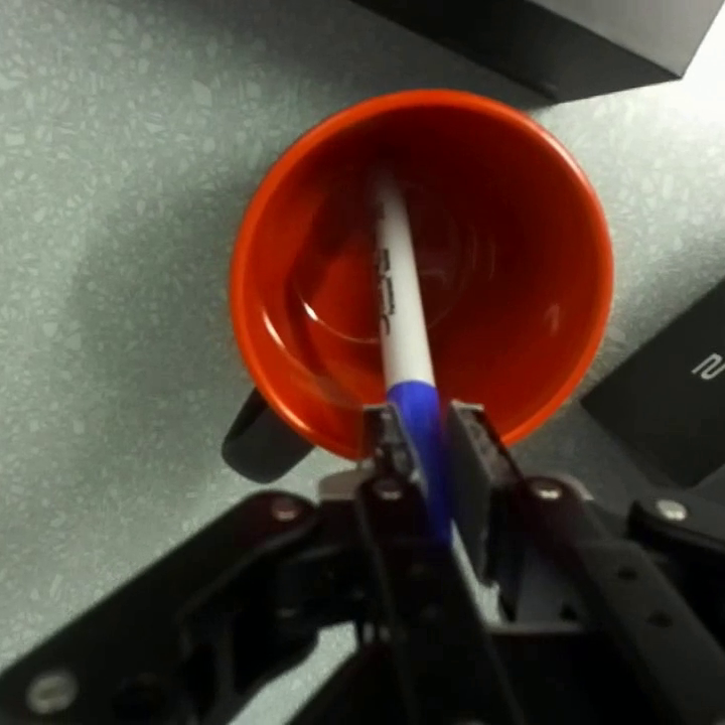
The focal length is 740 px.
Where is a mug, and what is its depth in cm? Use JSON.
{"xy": [528, 272], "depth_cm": 19.9}
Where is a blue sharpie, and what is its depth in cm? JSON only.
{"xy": [404, 302], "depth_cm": 18.7}
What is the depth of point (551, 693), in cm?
8.5
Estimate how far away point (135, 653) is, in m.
0.09
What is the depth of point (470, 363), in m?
0.21
